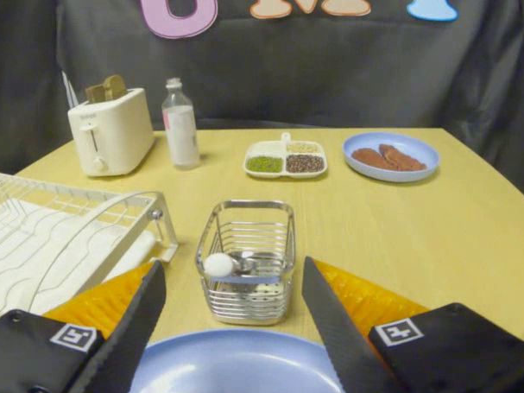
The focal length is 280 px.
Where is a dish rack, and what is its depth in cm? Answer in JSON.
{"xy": [26, 238], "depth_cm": 34.4}
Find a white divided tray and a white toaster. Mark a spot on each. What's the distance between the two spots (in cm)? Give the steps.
White divided tray: at (283, 148), depth ≈ 59.4 cm
White toaster: at (110, 124), depth ≈ 52.3 cm
Offset across the image ≈ 35.4 cm
Depth offset = 59.4 - 52.3 = 7.1 cm
Distance = √(offset across the image² + depth offset²) = √(35.4² + 7.1²) = 36.1 cm
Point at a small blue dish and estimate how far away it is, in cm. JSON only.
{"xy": [367, 139], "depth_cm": 58.5}
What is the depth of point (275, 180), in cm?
50.5
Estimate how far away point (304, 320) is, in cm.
22.7
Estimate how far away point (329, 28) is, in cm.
70.7
